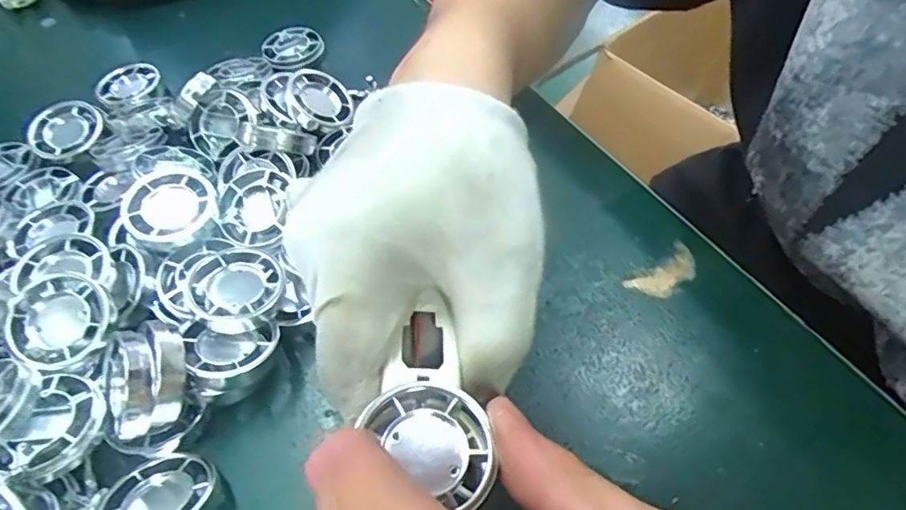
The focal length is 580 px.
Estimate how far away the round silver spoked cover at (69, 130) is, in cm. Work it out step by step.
Opposite edges: (26, 130), (103, 130)
Real size ≈ 4.4 cm
Size in pixels = 103 - 26 = 77 px
Distance from the camera = focal length * real size / size in pixels = 580 * 4.4 / 77 = 33.1 cm
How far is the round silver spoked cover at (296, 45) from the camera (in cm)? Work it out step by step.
Opposite edges: (260, 48), (325, 48)
Real size ≈ 4.3 cm
Size in pixels = 325 - 260 = 65 px
Distance from the camera = focal length * real size / size in pixels = 580 * 4.3 / 65 = 38.4 cm
